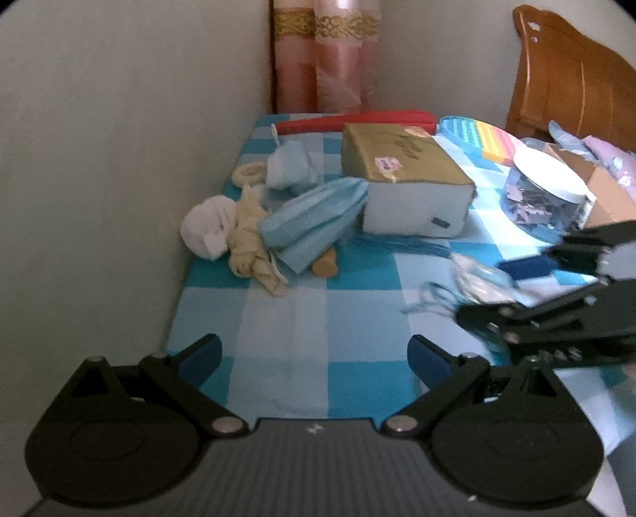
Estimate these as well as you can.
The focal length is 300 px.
Operator: camera to the cream rag at (250, 246) distance pls
Answer in m.
Robot: 0.207
Operator: how far apart pixel (266, 143) and pixel (109, 90)
Answer in m.
Robot: 0.309
Operator: From where this photo was taken, how far away is pixel (231, 352), in m?
Robot: 0.174
Operator: What's the range from the camera to pixel (279, 297), in m?
Robot: 0.205
Operator: Can you tell how far pixel (237, 103) is from the camera, in m?
Robot: 0.339
Operator: depth of pixel (278, 400)
Answer in m.
Robot: 0.153
